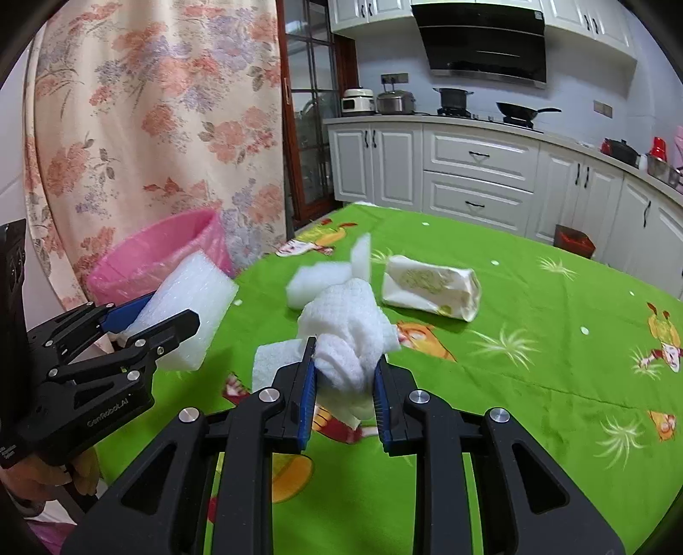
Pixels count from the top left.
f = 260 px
(1) depth of the spot at (x=135, y=256)
Report lengths in mm. A rough figure will do.
Solution: 377 mm
(2) Is the crumpled paper towel @ (x=346, y=337) nearer the camera than the spot at (x=549, y=285) is?
Solution: yes
(3) Given 720 mm, is the spot at (x=516, y=230) nearer the camera than that?
Solution: no
(4) Give me the depth of the spot at (x=471, y=193). Report lengths in mm. A rough figure will do.
Solution: 1434 mm
(5) From the camera's point of view, is the spot at (x=374, y=83) or the spot at (x=516, y=152) farther away?
Solution: the spot at (x=374, y=83)
(6) How far from the camera would you say the spot at (x=496, y=134) is? Report lengths in mm. A rough figure will do.
Solution: 1141 mm
